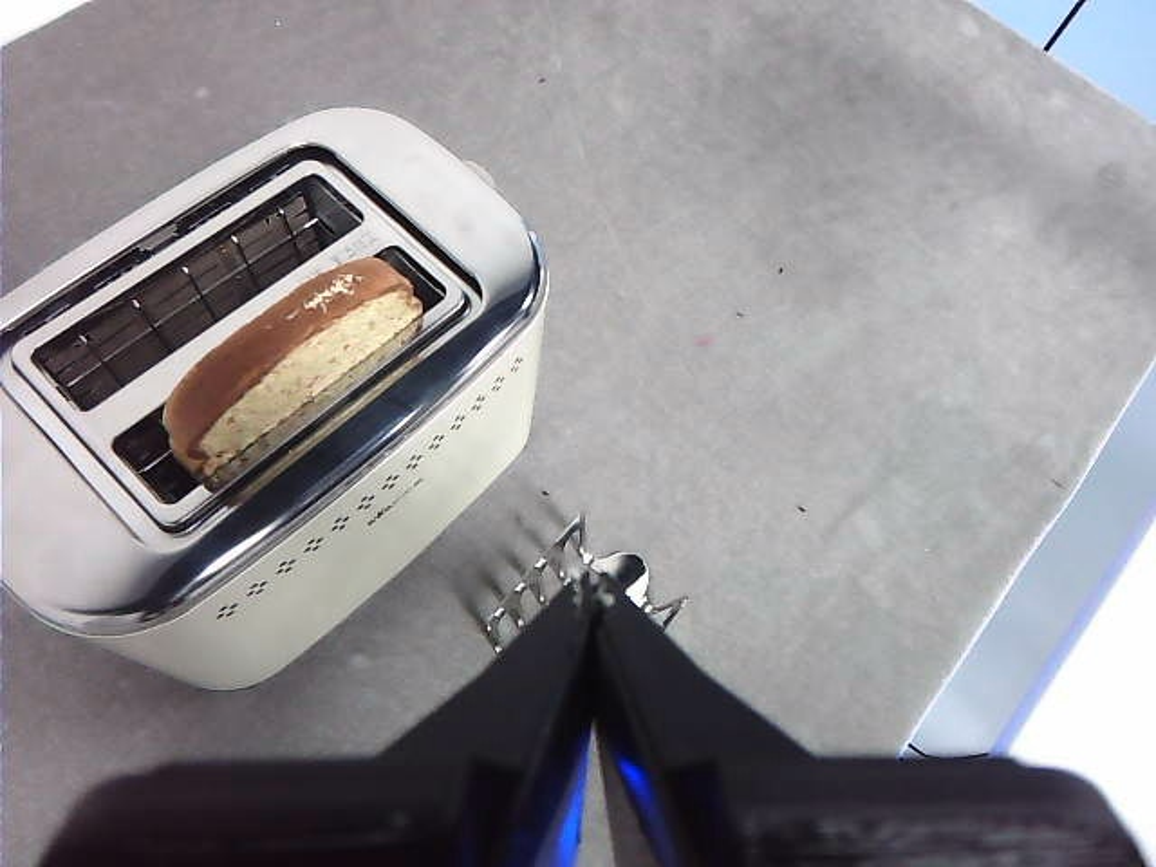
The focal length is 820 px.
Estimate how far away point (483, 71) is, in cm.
66.0
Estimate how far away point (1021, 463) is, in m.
0.559
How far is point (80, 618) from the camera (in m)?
0.292
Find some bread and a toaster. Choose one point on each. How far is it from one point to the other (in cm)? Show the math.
Bread: pixel (286, 362), depth: about 28.1 cm
Toaster: pixel (206, 586), depth: about 30.4 cm
Offset in the image plane: about 8.9 cm
Depth offset = 30.4 - 28.1 = 2.3 cm
Straight-line distance = sqrt(offset in the image plane^2 + depth offset^2) = sqrt(8.9^2 + 2.3^2) = 9.2 cm
